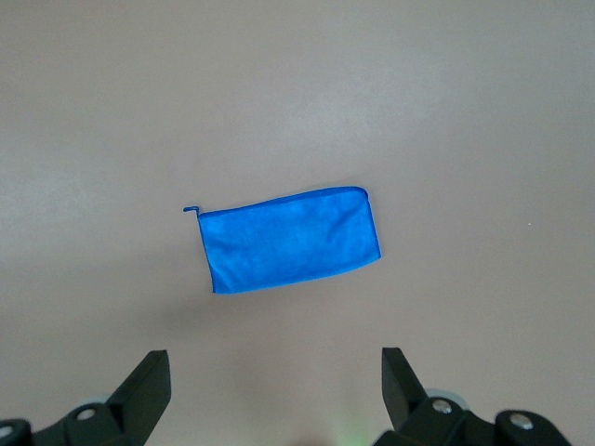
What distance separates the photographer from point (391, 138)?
0.59 m

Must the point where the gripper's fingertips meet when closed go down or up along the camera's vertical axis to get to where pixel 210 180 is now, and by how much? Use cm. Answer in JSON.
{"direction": "up", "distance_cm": 13.4}

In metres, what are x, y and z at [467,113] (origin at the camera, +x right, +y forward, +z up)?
(0.274, 0.586, 0.182)

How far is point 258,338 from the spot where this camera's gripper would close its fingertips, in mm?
509

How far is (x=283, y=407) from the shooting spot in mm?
668

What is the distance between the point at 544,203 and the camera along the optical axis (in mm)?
607

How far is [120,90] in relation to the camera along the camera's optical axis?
1.922ft

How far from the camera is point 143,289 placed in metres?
0.64

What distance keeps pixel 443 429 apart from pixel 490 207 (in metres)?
0.59

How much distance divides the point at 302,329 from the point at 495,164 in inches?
17.10

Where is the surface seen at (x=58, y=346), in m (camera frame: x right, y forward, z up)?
(-0.442, 0.651, -0.223)

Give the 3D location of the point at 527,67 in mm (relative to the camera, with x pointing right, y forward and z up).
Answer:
(367, 574, 254)

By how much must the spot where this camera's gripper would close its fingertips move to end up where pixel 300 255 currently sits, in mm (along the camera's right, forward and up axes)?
(12, 458, 5)

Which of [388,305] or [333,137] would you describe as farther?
[388,305]

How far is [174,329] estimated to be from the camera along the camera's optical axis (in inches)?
25.43

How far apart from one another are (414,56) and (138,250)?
22.18 inches

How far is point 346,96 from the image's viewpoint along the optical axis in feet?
1.92

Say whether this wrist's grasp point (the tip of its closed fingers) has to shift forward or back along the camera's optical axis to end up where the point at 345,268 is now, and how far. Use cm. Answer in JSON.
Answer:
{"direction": "forward", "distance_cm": 46.0}

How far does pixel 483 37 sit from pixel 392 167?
0.25 meters

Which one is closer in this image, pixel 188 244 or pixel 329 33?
pixel 329 33

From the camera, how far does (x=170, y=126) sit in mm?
594

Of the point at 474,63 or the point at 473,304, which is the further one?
the point at 473,304

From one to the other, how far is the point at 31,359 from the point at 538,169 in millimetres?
959

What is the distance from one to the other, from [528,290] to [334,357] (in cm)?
36.4

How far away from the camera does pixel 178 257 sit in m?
0.63
